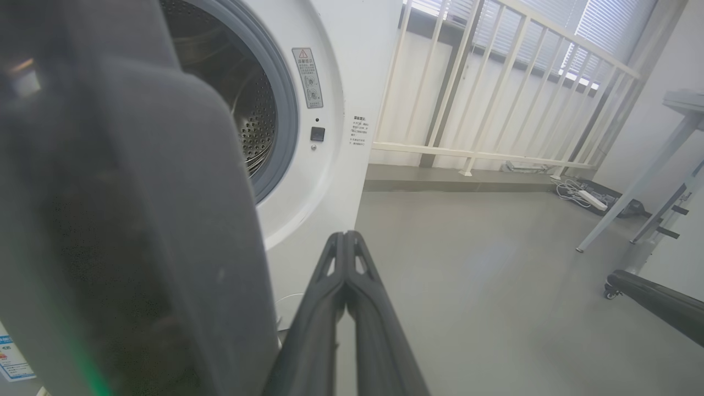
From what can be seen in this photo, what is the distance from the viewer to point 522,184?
5.849 ft

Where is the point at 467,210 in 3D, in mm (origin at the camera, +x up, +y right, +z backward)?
(-89, 593, -1389)

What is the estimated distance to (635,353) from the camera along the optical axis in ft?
2.359

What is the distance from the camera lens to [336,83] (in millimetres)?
387

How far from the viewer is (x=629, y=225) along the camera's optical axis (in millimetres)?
1652

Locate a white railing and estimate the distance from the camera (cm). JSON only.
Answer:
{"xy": [494, 82], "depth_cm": 144.3}

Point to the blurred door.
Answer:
(137, 220)

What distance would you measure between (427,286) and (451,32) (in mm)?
1167

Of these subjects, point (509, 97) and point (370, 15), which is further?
point (509, 97)

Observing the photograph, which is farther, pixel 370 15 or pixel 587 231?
pixel 587 231

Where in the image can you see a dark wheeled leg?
(654,297)

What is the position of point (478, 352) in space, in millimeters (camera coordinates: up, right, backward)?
(-379, 303, -643)

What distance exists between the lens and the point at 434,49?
4.015 ft

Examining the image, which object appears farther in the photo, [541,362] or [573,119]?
[573,119]

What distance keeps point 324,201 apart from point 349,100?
0.546 feet

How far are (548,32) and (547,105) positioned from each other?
42.3cm

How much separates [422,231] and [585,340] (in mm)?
584

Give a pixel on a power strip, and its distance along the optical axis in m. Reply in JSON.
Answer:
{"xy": [587, 197], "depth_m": 1.831}

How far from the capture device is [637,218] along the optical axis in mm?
1802

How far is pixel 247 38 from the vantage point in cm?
32.5

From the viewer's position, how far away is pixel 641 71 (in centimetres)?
185.6
